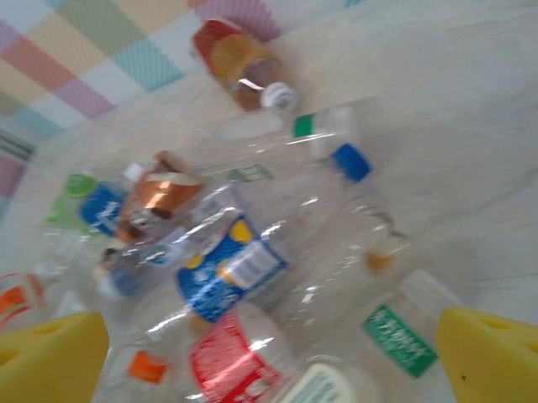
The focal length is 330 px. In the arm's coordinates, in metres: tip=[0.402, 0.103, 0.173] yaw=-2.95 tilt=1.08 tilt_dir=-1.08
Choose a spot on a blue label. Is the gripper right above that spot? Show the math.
Blue label: at (228, 264)
Where the gripper would land: (369, 359)
Offset right in the picture ≈ -0.092 m
Offset up in the picture ≈ 0.068 m
Picture right, in the arm's axes = (cos(yaw), sin(yaw)) = (cos(-2.95), sin(-2.95)) = (-0.982, -0.190)
Picture up, in the arm's axes = (-sin(yaw), cos(yaw)) = (0.190, -0.982)
Move = offset right × picture right + offset up × picture up = -0.092 × (-0.982, -0.190) + 0.068 × (0.190, -0.982) = (0.103, -0.049) m
New position = tip + move = (0.402, 0.103) + (0.103, -0.049) = (0.505, 0.054) m
Length of the move = √(0.103² + (-0.049)²) = 0.114 m
Lined up (within 0.02 m)? 0.114 ≥ 0.02, so no
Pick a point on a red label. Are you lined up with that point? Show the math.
Red label: at (231, 362)
Where the gripper would land: (369, 359)
Offset right in the picture ≈ -0.085 m
Offset up in the picture ≈ 0.002 m
Picture right, in the arm's axes = (cos(yaw), sin(yaw)) = (cos(-2.95), sin(-2.95)) = (-0.982, -0.190)
Picture up, in the arm's axes = (-sin(yaw), cos(yaw)) = (0.190, -0.982)
Move = offset right × picture right + offset up × picture up = -0.085 × (-0.982, -0.190) + 0.002 × (0.190, -0.982) = (0.084, 0.014) m
New position = tip + move = (0.402, 0.103) + (0.084, 0.014) = (0.486, 0.117) m
Length of the move = √(0.084² + 0.014²) = 0.085 m
Lined up (within 0.02 m)? 0.085 ≥ 0.02, so no
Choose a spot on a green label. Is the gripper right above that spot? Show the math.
Green label: at (403, 340)
Where the gripper would land: (369, 359)
Offset right in the picture ≈ 0.018 m
Offset up in the picture ≈ 0.008 m
Picture right, in the arm's axes = (cos(yaw), sin(yaw)) = (cos(-2.95), sin(-2.95)) = (-0.982, -0.190)
Picture up, in the arm's axes = (-sin(yaw), cos(yaw)) = (0.190, -0.982)
Move = offset right × picture right + offset up × picture up = 0.018 × (-0.982, -0.190) + 0.008 × (0.190, -0.982) = (-0.016, -0.011) m
New position = tip + move = (0.402, 0.103) + (-0.016, -0.011) = (0.386, 0.092) m
Length of the move = √((-0.016)² + (-0.011)²) = 0.019 m
Lined up (within 0.02 m)? 0.019 < 0.02, so yes
